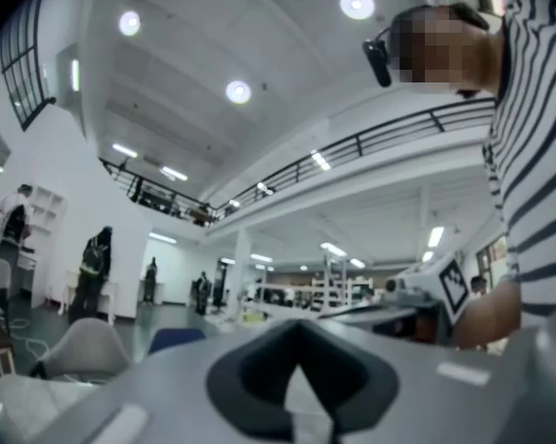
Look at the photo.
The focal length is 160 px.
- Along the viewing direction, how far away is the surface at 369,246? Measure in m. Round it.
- 4.4 m
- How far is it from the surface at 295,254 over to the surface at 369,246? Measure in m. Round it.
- 2.6 m
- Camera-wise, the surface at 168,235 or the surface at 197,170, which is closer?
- the surface at 168,235
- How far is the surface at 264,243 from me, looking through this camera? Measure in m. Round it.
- 5.0 m
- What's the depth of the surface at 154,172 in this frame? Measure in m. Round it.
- 6.9 m
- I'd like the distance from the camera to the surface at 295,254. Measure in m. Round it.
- 5.8 m
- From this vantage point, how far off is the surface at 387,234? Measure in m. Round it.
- 3.4 m
